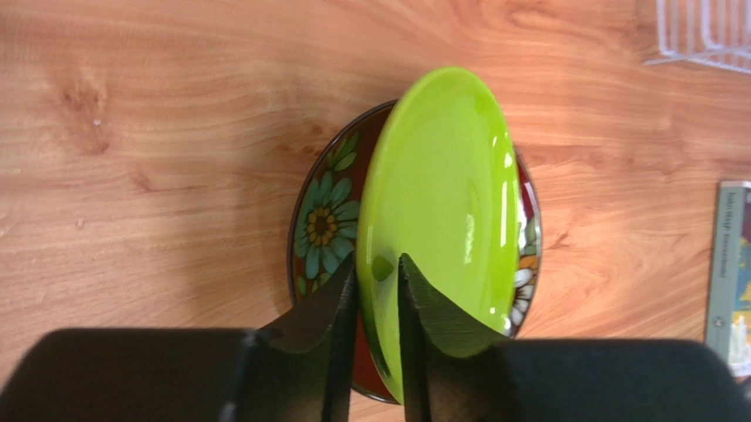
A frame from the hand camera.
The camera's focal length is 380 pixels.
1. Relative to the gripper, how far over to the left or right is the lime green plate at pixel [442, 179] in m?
Right: 0.028 m.
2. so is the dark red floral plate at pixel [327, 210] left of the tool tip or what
Yes.
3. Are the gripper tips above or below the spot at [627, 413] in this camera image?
Above.
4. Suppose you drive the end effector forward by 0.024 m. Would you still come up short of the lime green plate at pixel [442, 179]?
Yes.
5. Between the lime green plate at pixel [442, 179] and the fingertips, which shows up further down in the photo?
The fingertips.
